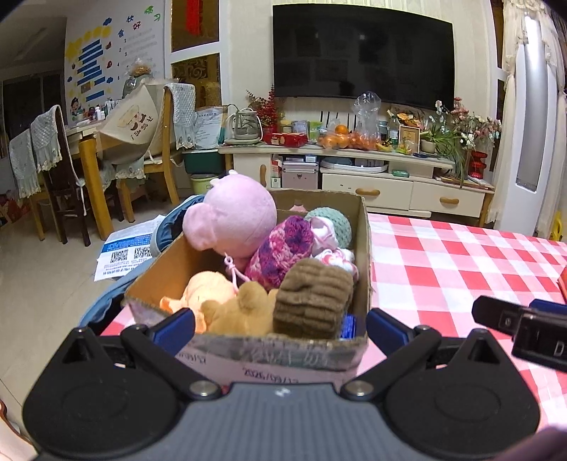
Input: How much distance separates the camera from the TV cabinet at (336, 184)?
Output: 140.3 centimetres.
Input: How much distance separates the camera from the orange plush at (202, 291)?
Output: 25.5 centimetres.
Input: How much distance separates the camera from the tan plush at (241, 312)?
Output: 19.9 centimetres.
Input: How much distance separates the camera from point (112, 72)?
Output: 149.6 centimetres.
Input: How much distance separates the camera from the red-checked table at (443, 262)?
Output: 39.7 centimetres.
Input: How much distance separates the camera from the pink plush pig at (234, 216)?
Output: 28.5 centimetres.
